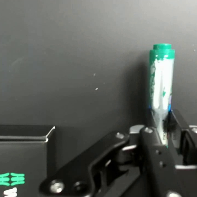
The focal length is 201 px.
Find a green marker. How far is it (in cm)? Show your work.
Location: (161, 79)
Opposite edges: (148, 93), (171, 94)
Span in pixels = √((171 − 148)² + (94 − 93)²) = 23 px
Physical span ≈ 1.8 cm
Distance from the camera = focal length × physical span / span in pixels = 201 × 1.8 / 23 = 15.7 cm
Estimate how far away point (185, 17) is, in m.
0.183
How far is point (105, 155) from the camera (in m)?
0.103
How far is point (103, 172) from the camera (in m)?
0.100
